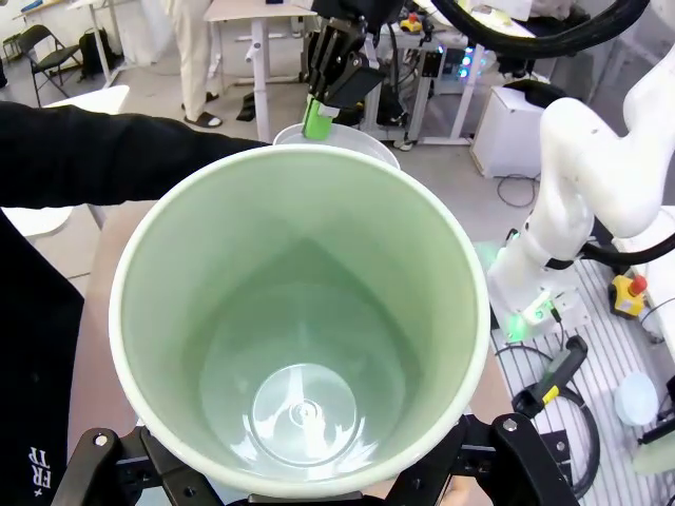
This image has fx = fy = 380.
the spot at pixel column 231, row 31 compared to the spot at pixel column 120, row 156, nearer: the spot at pixel column 120, row 156
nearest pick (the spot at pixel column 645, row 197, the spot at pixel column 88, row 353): the spot at pixel column 645, row 197
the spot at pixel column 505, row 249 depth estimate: 69.9 cm
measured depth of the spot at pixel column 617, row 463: 50.5 cm
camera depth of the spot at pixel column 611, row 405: 58.0 cm
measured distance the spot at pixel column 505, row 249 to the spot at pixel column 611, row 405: 39.9 cm
